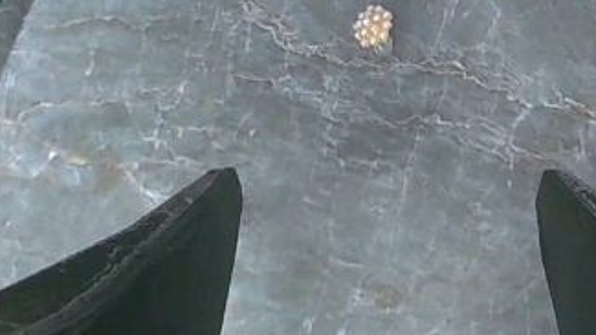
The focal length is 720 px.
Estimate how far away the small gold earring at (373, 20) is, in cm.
23.4
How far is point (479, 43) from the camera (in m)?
0.24
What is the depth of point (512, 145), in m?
0.25
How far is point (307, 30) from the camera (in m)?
0.23
